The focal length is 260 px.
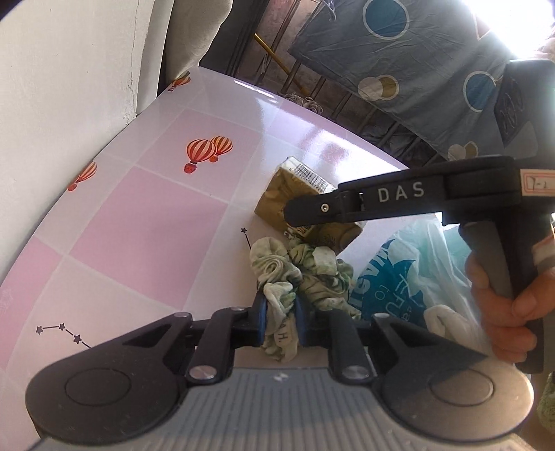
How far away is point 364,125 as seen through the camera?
1.204 metres

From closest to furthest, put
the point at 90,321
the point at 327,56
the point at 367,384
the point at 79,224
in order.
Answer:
the point at 367,384
the point at 90,321
the point at 79,224
the point at 327,56

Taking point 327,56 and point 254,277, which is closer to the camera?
point 254,277

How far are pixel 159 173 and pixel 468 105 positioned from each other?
131.6 centimetres

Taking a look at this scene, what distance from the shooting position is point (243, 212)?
214 mm

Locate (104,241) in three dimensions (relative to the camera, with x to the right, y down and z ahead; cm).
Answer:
(-12.7, 0.4, 15.6)

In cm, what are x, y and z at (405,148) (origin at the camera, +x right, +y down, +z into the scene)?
(66.4, -46.6, 120.1)

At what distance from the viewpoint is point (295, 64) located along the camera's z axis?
1.045 metres

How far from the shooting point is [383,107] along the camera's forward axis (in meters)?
1.044

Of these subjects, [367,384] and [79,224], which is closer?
[367,384]

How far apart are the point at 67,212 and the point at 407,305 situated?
0.262 meters

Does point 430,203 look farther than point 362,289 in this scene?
No

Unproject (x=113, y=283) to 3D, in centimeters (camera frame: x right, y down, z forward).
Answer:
(-11.1, 3.1, 14.5)

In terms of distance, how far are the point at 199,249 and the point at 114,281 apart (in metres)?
0.067

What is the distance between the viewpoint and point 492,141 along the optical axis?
3.000 feet

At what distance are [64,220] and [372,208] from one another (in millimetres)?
212

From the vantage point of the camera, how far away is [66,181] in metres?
0.161

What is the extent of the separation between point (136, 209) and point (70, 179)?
0.075m

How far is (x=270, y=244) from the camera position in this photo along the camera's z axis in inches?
6.11

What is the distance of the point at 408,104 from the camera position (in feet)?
3.237

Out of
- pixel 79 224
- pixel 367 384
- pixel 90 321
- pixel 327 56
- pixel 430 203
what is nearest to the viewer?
pixel 367 384

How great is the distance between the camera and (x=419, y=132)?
3.507 feet

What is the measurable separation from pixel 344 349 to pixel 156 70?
28.8 cm
